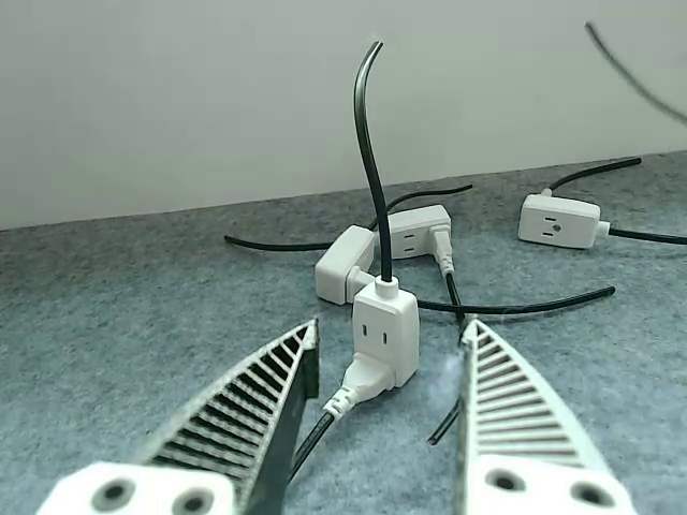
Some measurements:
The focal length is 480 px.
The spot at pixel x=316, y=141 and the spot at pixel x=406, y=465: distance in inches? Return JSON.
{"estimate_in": 11.7}
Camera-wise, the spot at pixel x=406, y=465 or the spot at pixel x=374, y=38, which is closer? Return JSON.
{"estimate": "spot at pixel x=406, y=465"}
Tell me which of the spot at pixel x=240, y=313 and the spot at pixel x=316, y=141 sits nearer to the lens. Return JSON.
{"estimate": "spot at pixel x=240, y=313"}
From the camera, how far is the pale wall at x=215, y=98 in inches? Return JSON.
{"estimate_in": 15.9}
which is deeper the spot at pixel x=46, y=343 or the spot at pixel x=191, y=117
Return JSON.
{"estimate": "spot at pixel x=191, y=117"}
